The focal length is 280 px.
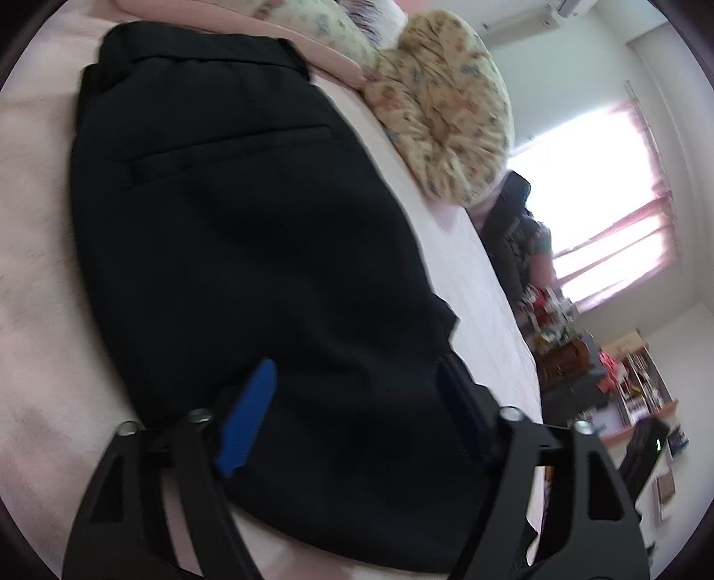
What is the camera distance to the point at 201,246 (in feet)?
0.31

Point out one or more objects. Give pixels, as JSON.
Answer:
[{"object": "pink bed sheet", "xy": [36, 312]}, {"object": "desk", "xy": [625, 402]}]

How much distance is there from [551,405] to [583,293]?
1274 millimetres

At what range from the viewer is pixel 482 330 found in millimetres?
551

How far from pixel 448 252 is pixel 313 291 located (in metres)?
0.47

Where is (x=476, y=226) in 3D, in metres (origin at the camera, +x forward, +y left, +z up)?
(2.032, -0.981, 0.530)

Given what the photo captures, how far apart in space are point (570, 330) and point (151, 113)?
9.388 feet

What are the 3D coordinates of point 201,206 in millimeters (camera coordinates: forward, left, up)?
(93, 61, 34)

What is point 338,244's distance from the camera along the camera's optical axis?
15.4 cm

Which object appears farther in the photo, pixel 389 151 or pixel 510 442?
pixel 389 151

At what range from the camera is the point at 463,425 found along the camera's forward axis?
0.262ft

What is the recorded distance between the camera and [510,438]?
2.36 inches

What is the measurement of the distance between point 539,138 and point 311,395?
2586 mm

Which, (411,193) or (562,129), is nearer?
(411,193)

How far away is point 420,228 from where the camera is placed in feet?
1.45

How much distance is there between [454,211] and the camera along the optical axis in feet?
2.85

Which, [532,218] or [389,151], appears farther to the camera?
[532,218]

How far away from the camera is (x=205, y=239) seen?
0.10 m
